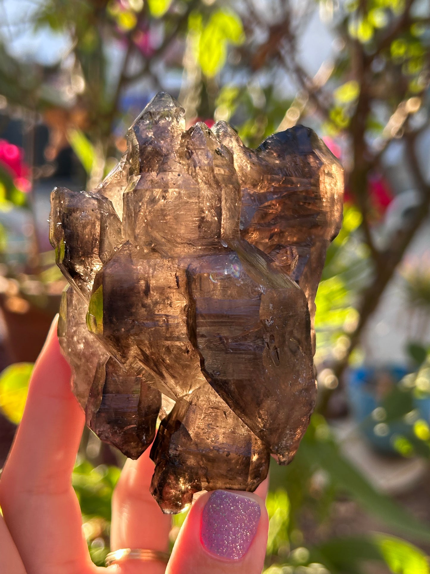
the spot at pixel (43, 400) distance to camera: 18.4 centimetres
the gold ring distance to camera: 19.0 centimetres
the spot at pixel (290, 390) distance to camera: 15.8 centimetres
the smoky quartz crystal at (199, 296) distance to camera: 15.3 centimetres
